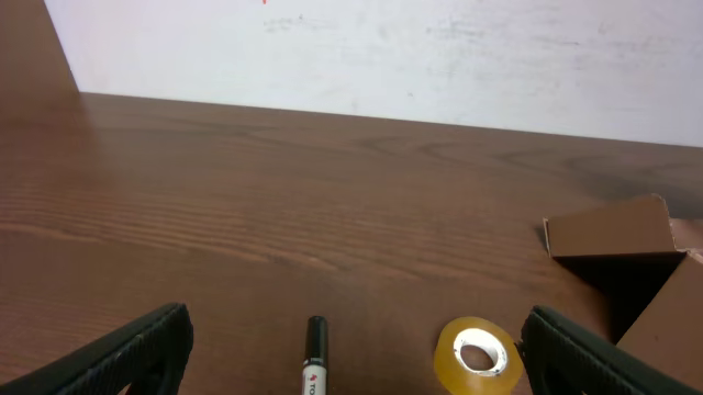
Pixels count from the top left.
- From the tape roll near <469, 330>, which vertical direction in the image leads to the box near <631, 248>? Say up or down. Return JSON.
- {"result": "up"}
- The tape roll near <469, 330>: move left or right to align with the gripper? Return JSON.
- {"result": "left"}
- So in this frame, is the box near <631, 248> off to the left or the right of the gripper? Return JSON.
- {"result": "right"}
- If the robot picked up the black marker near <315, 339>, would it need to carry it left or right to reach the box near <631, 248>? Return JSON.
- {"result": "right"}
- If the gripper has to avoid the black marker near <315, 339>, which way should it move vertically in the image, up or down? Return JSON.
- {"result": "up"}
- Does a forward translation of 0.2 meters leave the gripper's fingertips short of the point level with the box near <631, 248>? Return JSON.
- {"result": false}
